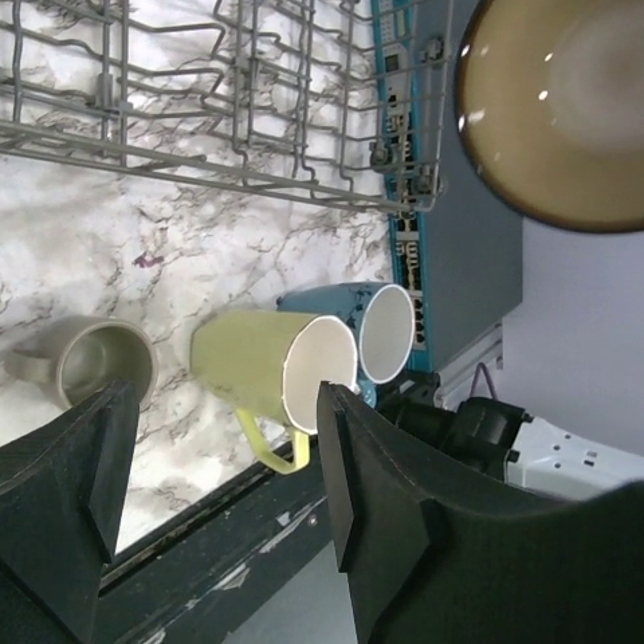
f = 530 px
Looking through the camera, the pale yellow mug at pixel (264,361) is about 34.9cm away.
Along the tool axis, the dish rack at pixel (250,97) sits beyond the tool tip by 33.6cm.
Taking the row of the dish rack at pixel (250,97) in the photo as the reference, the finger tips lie below it.
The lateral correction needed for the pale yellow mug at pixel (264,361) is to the right.
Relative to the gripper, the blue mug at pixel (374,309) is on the right.
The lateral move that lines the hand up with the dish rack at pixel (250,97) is 0.7cm right.
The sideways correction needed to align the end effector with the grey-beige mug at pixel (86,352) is 10.3cm left.
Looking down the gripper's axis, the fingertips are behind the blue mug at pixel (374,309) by 22.2cm.
